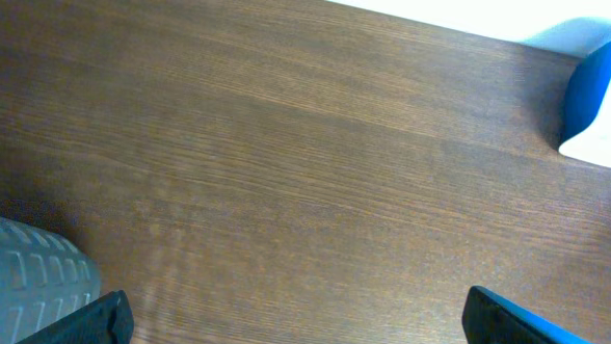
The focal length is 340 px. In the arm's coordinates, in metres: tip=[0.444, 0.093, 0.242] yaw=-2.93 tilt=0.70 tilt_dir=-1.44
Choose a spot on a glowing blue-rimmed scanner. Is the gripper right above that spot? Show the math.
Glowing blue-rimmed scanner: pixel (598, 97)
Where the gripper would land: (281, 281)
Offset right in the image ≈ 0.325 m
Offset up in the image ≈ 0.188 m
Image right, in the arm's axes = (cos(yaw), sin(yaw)) = (cos(-2.93), sin(-2.93)) = (-0.978, -0.210)
Image up, in the arm's axes = (-sin(yaw), cos(yaw)) = (0.210, -0.978)
Move = offset right × image right + offset up × image up = 0.325 × (-0.978, -0.210) + 0.188 × (0.210, -0.978) = (-0.278, -0.252) m
Goal = tip + move = (0.444, 0.093) + (-0.278, -0.252) = (0.166, -0.159) m
Length of the move = √((-0.278)² + (-0.252)²) = 0.375 m
Lined up (within 0.02 m)? 0.375 ≥ 0.02, so no
